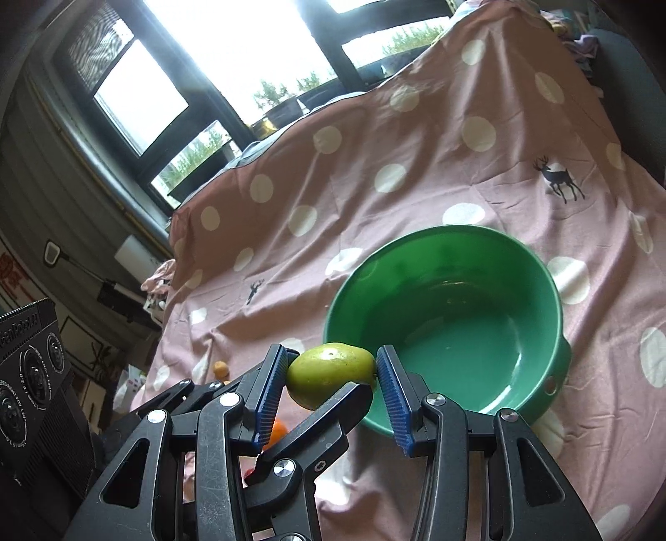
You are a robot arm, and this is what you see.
Estimate depth: pixel <356, 482>.
[1] 165 millimetres [2] 111 millimetres [3] 244 millimetres
[1] 165 millimetres
Can you measure pixel <447, 127> to pixel <403, 182>?
[1] 325 millimetres [2] 149 millimetres
[2] 149 millimetres
Find the distance between pixel <440, 304> and pixel <419, 401>.
[1] 213 millimetres [2] 315 millimetres [3] 143 millimetres [4] 97 millimetres
[1] 213 millimetres
Distance of pixel <419, 401> from the lens?
[1] 43 millimetres [2] 75 millimetres
[2] 75 millimetres
Need to know if pixel <403, 182> is further from the camera than pixel <440, 304>.
[1] Yes [2] No
[1] Yes
What's the length of the vector from pixel <468, 228> to pixel <316, 152>?
[1] 625 millimetres [2] 951 millimetres [3] 270 millimetres [4] 411 millimetres
[4] 411 millimetres
How far from the camera would you say pixel <468, 228> is?
[1] 147 millimetres [2] 221 millimetres
[2] 221 millimetres
Along the viewing direction, how far away is pixel <316, 152>?
[1] 511 millimetres [2] 1421 millimetres [3] 1010 millimetres [4] 718 millimetres
[1] 511 millimetres
